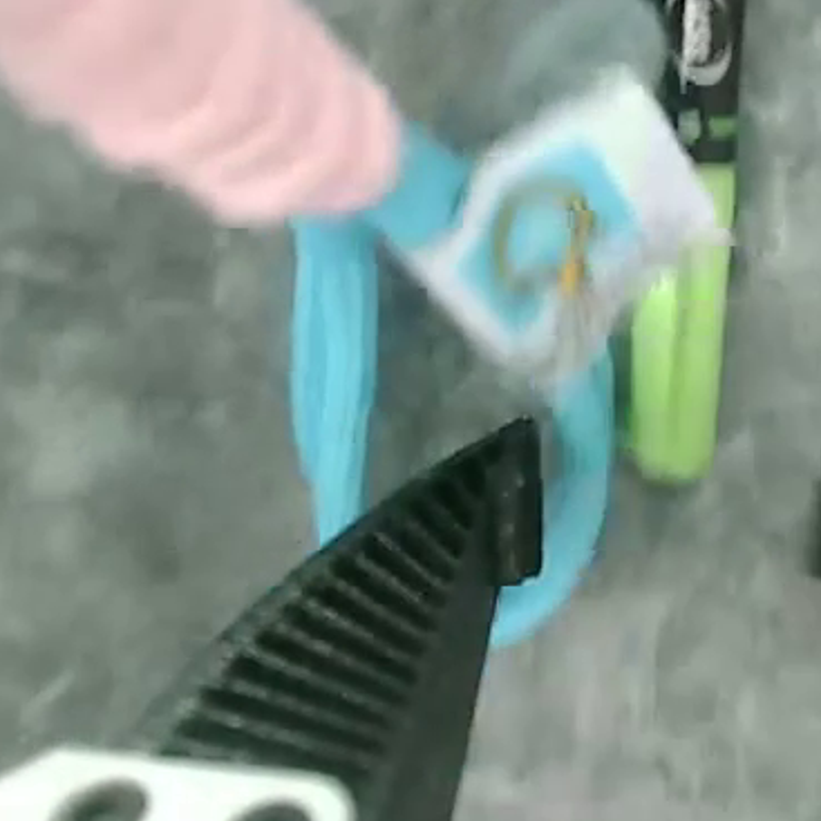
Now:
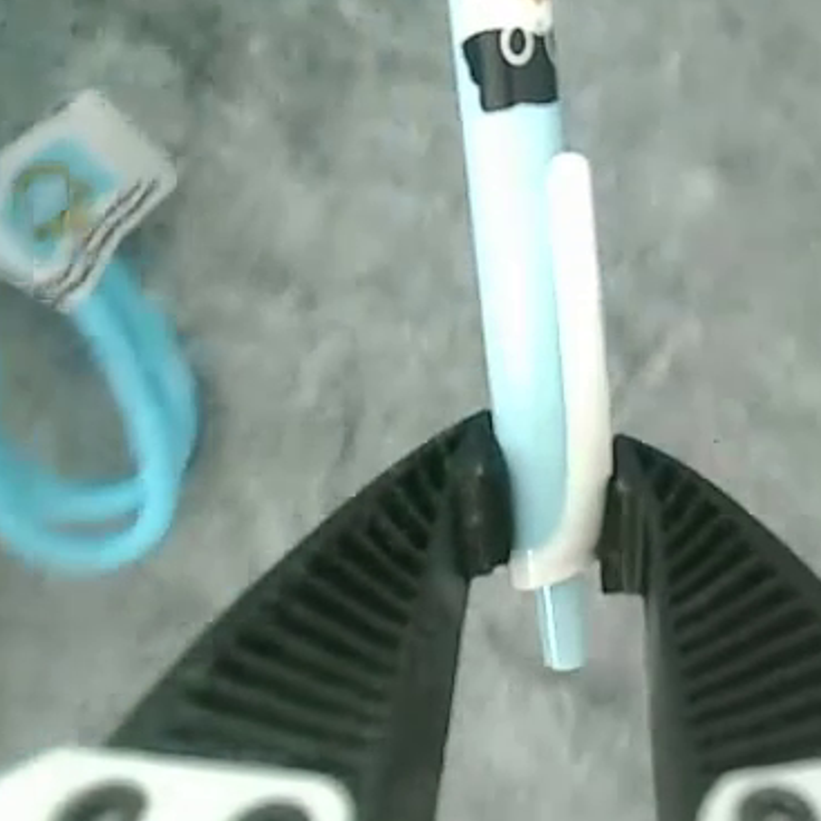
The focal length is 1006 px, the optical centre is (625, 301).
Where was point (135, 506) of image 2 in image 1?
hidden
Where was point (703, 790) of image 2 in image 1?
on the gripper
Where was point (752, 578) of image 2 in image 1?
on the gripper
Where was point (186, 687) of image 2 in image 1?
on the gripper
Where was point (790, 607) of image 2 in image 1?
on the gripper
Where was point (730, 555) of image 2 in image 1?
on the gripper
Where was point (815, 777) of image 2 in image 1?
on the gripper
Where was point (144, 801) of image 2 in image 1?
on the gripper
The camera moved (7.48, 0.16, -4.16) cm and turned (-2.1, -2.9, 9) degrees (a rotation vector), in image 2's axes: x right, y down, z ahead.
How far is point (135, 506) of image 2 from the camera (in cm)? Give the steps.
In image 1: hidden, so can't triangulate
Estimated depth ≈ 18.3 cm
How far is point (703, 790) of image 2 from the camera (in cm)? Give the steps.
In image 1: it moves with the camera, so can't triangulate
Estimated depth ≈ 8.0 cm
